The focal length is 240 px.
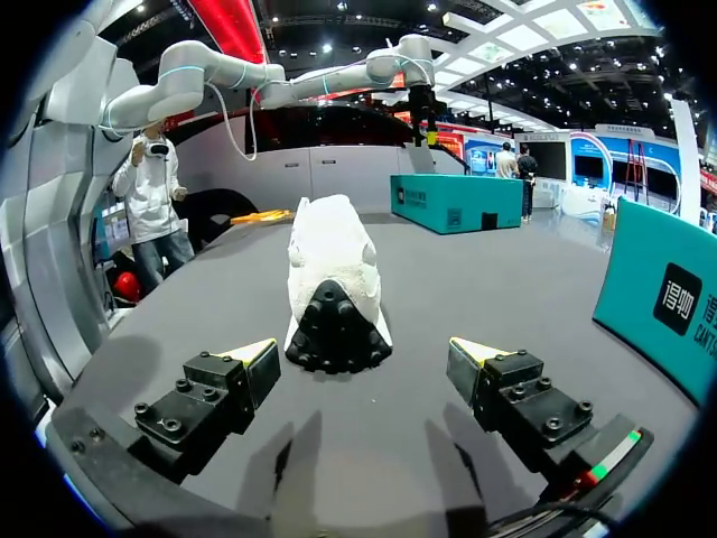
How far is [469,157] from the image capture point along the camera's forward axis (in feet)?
19.935

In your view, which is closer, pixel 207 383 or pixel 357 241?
pixel 207 383

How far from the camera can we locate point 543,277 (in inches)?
11.32

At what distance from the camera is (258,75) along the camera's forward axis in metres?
0.532

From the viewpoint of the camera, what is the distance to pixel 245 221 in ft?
2.942

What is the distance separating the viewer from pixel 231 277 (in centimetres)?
36.3

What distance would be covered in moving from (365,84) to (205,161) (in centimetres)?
247.3

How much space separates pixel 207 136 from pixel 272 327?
2.942m

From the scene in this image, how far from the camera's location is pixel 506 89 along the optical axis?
4.747 m

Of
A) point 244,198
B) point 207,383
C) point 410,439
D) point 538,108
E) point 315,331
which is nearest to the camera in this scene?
point 207,383

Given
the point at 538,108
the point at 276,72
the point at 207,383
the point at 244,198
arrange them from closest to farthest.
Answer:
the point at 207,383 < the point at 276,72 < the point at 244,198 < the point at 538,108

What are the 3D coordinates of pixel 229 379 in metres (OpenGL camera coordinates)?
(-0.046, -0.042, -0.066)

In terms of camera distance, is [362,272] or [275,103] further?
[275,103]

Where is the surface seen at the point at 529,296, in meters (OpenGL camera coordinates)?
(0.216, -0.048, -0.247)

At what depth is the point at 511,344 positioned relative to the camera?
0.577ft

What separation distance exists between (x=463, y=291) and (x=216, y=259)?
48.9 centimetres

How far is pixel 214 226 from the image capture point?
2386 millimetres

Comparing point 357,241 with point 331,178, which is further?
point 331,178

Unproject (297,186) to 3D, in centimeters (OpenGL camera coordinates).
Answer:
(-71.5, 81.8, -253.0)

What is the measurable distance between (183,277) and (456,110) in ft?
24.888

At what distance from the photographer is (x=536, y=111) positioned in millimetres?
4924

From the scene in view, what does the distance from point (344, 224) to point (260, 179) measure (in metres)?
2.657

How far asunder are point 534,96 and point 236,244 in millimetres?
8674
